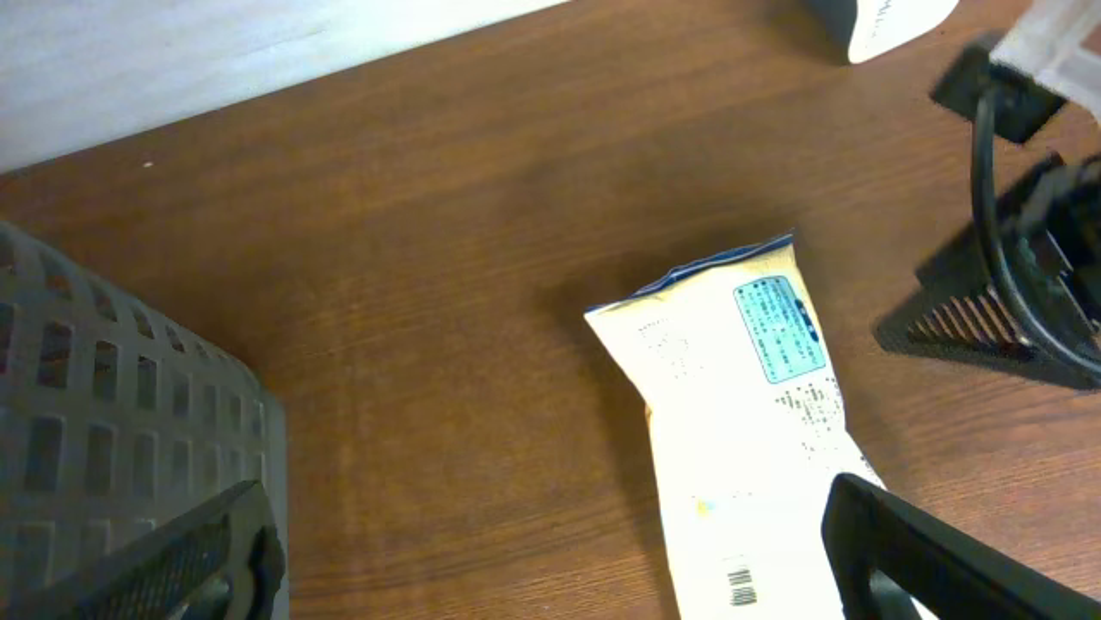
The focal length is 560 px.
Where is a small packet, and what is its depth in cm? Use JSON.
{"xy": [713, 341], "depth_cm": 32.2}
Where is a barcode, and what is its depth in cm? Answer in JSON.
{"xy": [747, 593], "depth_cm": 30.1}
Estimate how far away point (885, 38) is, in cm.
39.9
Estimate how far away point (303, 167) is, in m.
0.458
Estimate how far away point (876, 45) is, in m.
0.404
